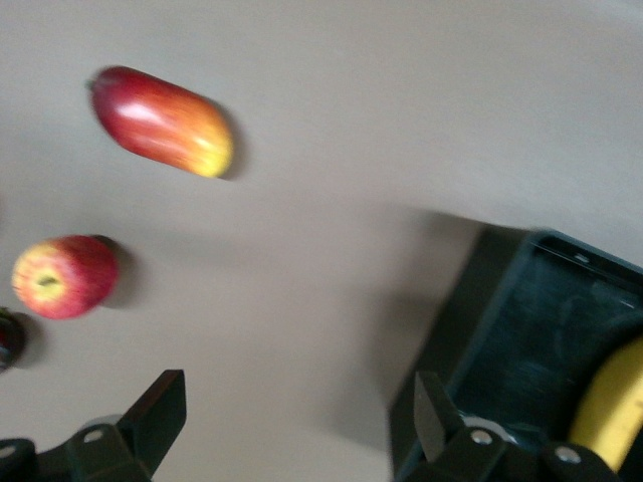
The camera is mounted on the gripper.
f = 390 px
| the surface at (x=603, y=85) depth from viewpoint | 13.0 inches. |
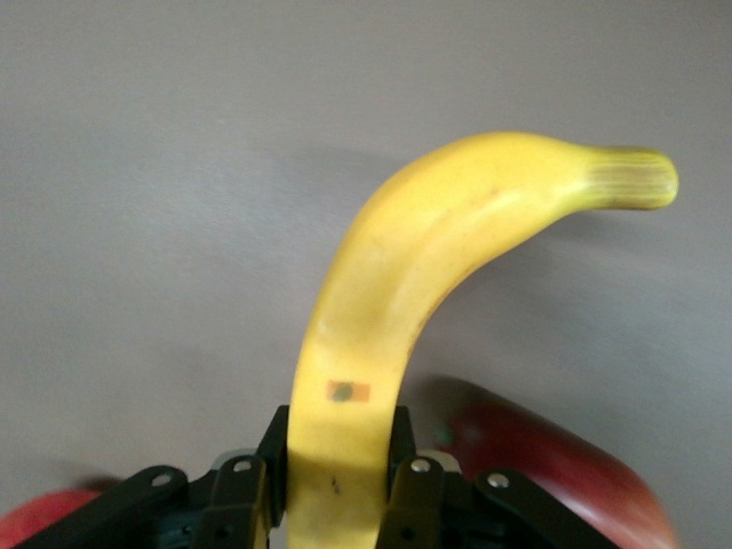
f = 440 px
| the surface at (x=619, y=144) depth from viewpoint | 9.0 inches. |
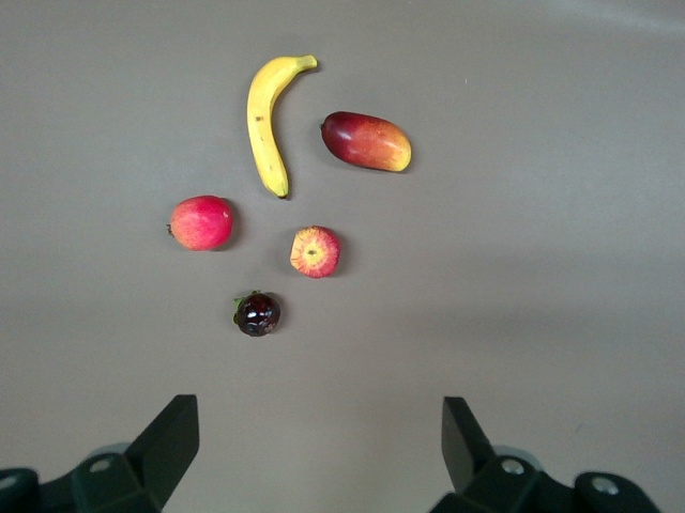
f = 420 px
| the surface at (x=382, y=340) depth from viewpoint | 24.0 inches. |
